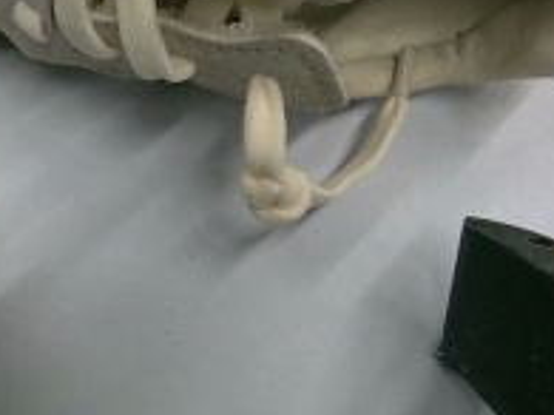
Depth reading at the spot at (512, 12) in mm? 123 millimeters
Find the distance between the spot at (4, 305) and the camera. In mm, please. 105 millimeters
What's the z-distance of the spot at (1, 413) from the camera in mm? 97 millimeters
